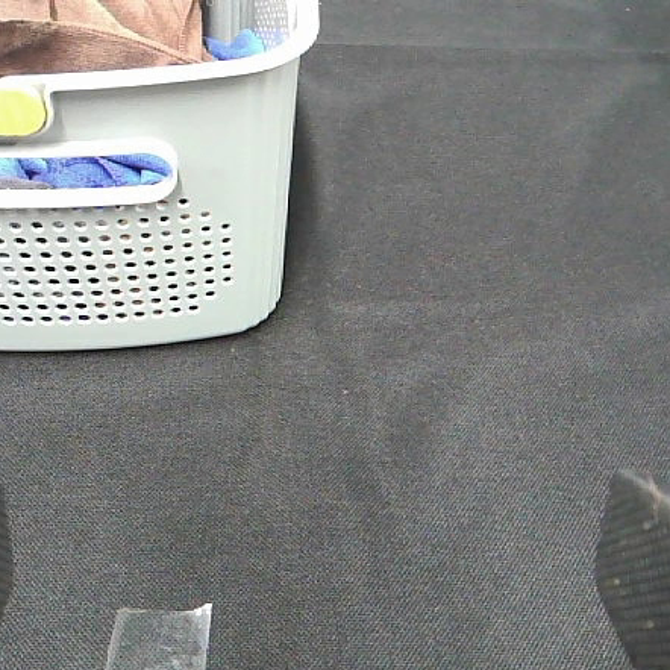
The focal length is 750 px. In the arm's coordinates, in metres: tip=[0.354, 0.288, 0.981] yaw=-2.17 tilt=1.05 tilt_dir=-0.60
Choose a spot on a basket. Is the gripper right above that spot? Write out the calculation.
Basket: at (99, 258)
Spot straight below the gripper: below the picture
Offset right in the picture ≈ -0.101 m
Offset up in the picture ≈ 0.223 m
Picture right, in the arm's axes = (cos(yaw), sin(yaw)) = (cos(-2.17), sin(-2.17)) = (-0.564, -0.826)
Picture up, in the arm's axes = (-sin(yaw), cos(yaw)) = (0.826, -0.564)
Move = offset right × picture right + offset up × picture up = -0.101 × (-0.564, -0.826) + 0.223 × (0.826, -0.564) = (0.241, -0.042) m
Goal = tip + move = (0.354, 0.288) + (0.241, -0.042) = (0.595, 0.246) m
Distance to move = √(0.241² + (-0.042)²) = 0.245 m
Lined up (within 0.02 m)? 0.245 ≥ 0.02, so no
